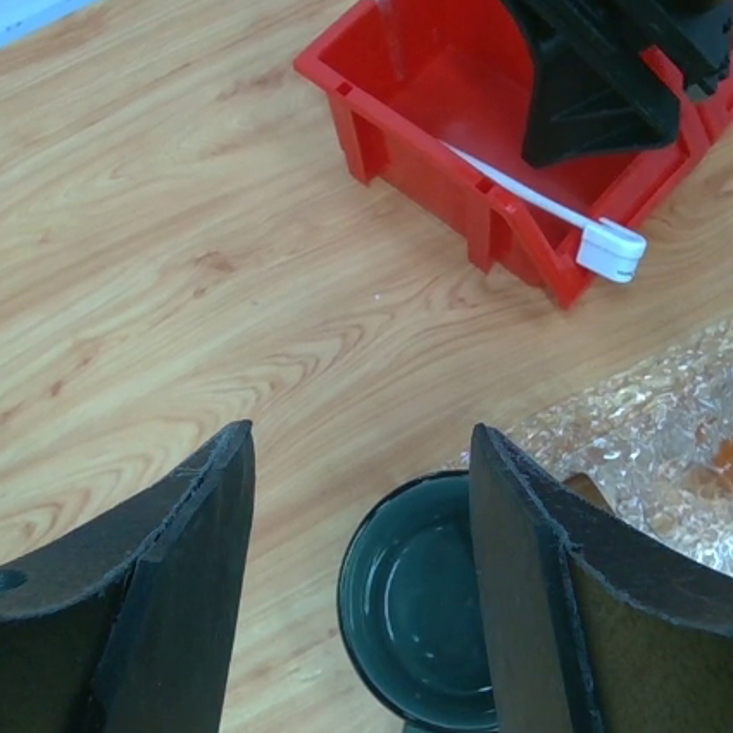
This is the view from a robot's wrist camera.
**Need the left-right offset of the dark mug wrt the fingertips. [cm] No need to be exact.**
2 centimetres to the right.

**If we only count the gripper's forward direction, how far is the dark mug from the fingertips in cm? No need to be exact.**
About 3 centimetres.

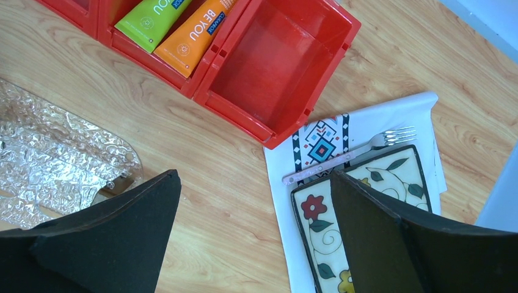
**Need the left-right offset of the green tube wrt the fingertips. [cm] No need to be exact.**
12 centimetres to the left.

**If we only count the gripper's forward direction, how far is the fork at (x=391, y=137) from the fingertips in cm? No need to be exact.**
About 18 centimetres.

